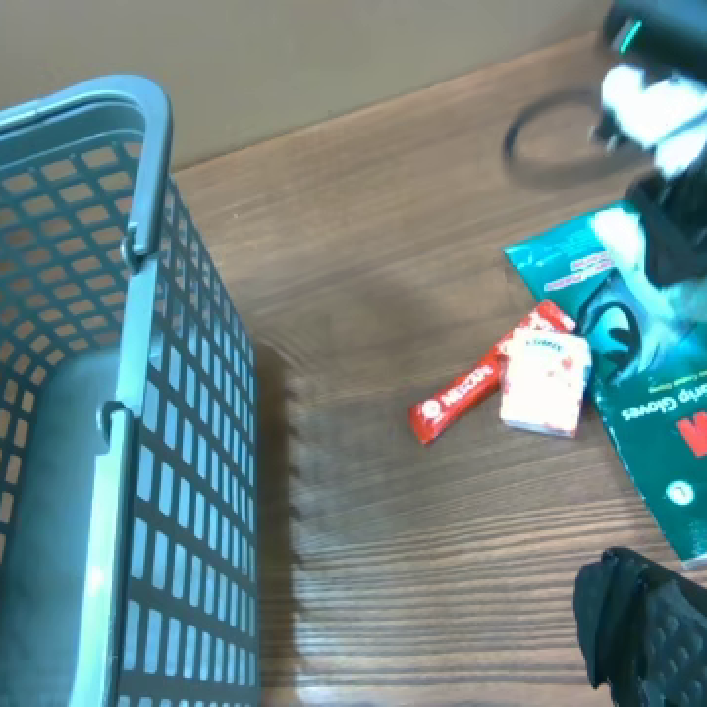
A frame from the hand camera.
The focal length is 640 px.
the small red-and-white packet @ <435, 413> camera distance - 20.2 inches.
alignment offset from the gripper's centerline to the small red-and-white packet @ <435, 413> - Right by 4.6 inches / down by 7.7 inches.
